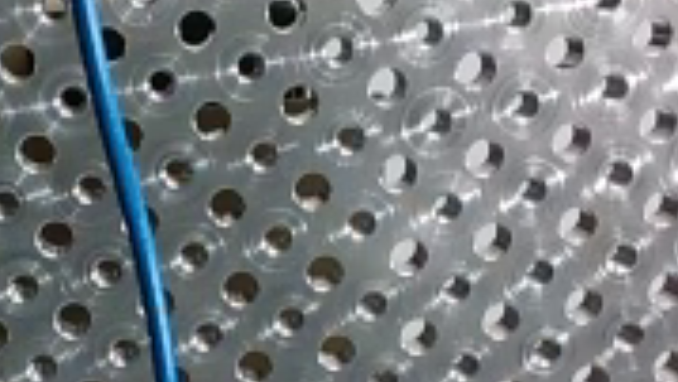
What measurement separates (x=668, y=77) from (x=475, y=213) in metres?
0.052

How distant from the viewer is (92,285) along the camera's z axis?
258mm

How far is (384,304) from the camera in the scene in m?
0.274

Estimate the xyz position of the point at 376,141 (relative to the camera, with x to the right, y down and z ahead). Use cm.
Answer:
(0.8, -1.1, 26.5)

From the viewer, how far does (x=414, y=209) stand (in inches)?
10.62

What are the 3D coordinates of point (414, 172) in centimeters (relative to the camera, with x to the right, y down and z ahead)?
(1.7, -0.4, 26.9)

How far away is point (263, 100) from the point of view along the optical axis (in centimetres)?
25.8

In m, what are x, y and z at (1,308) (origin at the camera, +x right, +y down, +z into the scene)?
(-0.078, 0.027, 0.255)

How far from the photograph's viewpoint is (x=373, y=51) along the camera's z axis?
0.261m

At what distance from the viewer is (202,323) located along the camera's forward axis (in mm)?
265

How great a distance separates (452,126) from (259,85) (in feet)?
0.149

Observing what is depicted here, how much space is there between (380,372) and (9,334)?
9.0 cm

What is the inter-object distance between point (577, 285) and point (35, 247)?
12.8 centimetres

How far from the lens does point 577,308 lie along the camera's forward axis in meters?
0.286

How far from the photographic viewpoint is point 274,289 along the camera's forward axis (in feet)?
0.876

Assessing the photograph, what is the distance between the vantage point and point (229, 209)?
0.266 meters

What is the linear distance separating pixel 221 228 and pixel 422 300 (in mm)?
51
